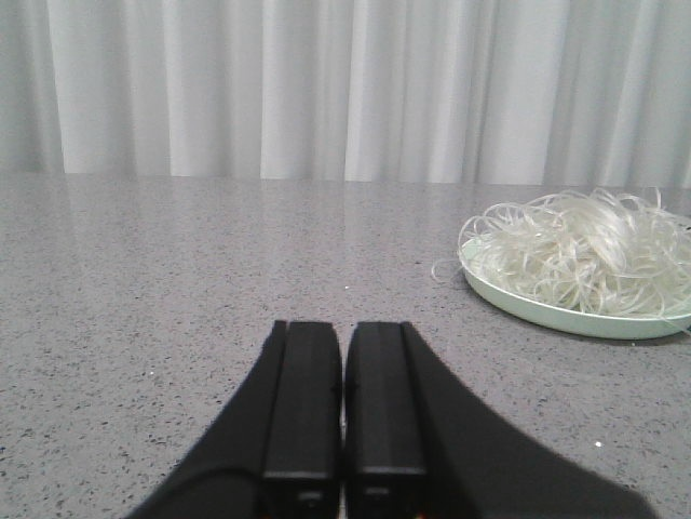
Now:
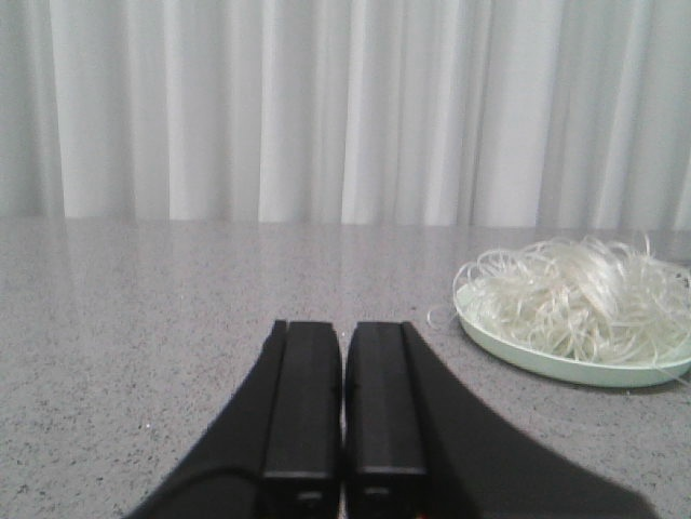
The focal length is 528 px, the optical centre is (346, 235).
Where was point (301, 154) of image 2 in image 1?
[304, 109]
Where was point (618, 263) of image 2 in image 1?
[628, 215]
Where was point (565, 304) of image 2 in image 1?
[572, 257]
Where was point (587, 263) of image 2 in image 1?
[597, 216]
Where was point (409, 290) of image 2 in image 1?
[413, 245]
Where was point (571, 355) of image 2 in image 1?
[577, 307]
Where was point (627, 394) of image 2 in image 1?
[633, 345]
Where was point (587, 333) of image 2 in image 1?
[594, 285]
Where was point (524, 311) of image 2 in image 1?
[530, 264]
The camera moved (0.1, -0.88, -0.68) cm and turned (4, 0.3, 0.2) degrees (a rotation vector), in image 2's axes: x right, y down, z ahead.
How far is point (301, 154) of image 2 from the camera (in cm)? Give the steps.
Match in image 1: (304, 109)
Lens distortion: small
With the camera's turn undone = (304, 109) rotated by (-4, -0.3, -0.2) degrees = (301, 147)
Disparity in y = 147 − 154 = -7 px, too small to triangulate
Depth by eye ≈ 79.8 cm
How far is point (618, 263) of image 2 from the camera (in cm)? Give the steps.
Match in image 1: (628, 215)
Lens distortion: small
With the camera's turn undone = (628, 215) rotated by (-4, -0.3, -0.2) degrees = (624, 251)
Disparity in y = 251 − 263 = -12 px
Pixels from centre = 251 − 235 = 16 px
Depth = (focal length × move down − pixels from centre × move ahead) ÷ disparity = (528 × (-0.88) − 16 × (-0.68)) ÷ (-12) = (-464.64 − (-10.88)) ÷ (-12) = -453.76 ÷ (-12) = 37.8 cm
